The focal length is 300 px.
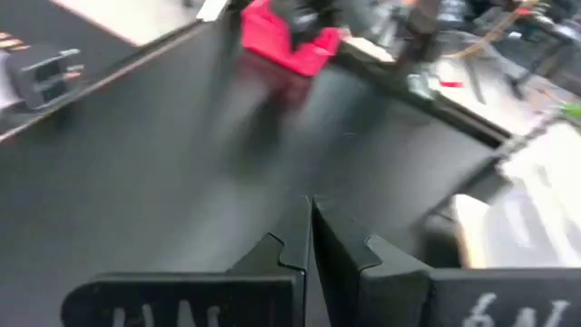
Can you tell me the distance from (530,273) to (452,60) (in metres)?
4.152

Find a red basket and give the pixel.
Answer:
[286, 41]

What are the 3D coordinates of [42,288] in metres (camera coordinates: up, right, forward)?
(-0.086, -0.170, 0.202)

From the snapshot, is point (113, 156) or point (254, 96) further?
point (254, 96)

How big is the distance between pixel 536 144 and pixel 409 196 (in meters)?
0.150

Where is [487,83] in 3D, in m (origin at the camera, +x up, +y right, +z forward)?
(0.938, 2.303, 3.411)

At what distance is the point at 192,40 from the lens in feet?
1.523

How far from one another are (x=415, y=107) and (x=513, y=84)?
4.053 m

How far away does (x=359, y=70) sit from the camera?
60.7cm

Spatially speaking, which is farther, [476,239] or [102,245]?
[476,239]

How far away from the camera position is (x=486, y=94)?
3.158 m

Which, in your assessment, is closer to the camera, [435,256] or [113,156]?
[113,156]

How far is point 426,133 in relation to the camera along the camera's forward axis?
1.762ft

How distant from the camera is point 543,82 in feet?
12.527

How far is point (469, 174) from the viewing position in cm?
49.9

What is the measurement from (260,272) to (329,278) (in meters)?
0.033

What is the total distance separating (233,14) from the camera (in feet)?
1.875

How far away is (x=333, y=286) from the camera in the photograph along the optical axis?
0.081m
